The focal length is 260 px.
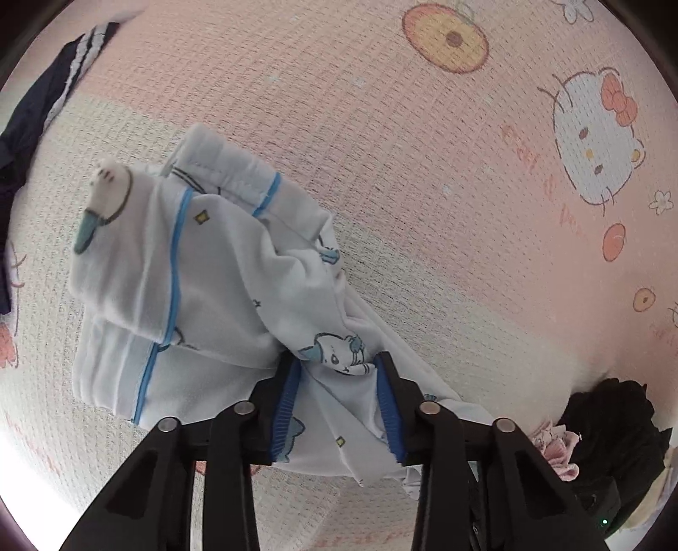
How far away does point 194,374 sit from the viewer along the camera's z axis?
0.110 meters

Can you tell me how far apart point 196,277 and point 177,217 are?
2.7cm

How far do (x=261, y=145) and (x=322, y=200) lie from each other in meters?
0.049

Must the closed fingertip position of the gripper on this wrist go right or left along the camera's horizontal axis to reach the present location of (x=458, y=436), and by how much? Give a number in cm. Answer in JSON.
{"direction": "right", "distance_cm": 3.7}

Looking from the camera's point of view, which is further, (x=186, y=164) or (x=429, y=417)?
(x=186, y=164)

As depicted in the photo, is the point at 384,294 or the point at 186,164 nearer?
the point at 186,164

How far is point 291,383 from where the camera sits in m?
0.100

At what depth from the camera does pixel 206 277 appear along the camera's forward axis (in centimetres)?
10.0

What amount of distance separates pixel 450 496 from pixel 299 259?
101 millimetres

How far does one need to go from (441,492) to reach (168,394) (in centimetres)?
12.8

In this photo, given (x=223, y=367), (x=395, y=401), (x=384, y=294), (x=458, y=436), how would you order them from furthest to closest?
(x=384, y=294) → (x=223, y=367) → (x=395, y=401) → (x=458, y=436)

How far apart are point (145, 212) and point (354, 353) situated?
0.366 feet

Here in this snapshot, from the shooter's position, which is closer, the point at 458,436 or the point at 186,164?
the point at 458,436

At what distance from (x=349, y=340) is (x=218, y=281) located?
0.062 m

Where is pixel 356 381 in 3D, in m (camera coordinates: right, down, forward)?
(0.009, 0.044, 0.116)

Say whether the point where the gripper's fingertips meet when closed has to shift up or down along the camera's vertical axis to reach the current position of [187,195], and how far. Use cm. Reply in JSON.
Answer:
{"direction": "up", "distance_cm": 7.4}

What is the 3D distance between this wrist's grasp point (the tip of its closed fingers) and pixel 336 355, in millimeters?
21

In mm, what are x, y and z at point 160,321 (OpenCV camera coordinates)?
(-72, 14, 88)

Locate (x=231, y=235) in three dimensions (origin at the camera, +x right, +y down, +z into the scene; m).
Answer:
(-0.044, -0.022, 0.100)

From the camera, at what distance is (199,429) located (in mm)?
71

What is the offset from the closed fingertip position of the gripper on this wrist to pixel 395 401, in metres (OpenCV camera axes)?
(0.022, 0.007, -0.042)

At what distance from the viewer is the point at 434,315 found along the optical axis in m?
0.165

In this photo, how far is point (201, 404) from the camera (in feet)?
0.359

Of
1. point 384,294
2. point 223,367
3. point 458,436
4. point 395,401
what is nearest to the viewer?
point 458,436

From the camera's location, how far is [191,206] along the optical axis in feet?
0.307

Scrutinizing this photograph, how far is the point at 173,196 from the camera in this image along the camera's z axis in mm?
91

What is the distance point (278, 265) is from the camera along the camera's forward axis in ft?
0.350
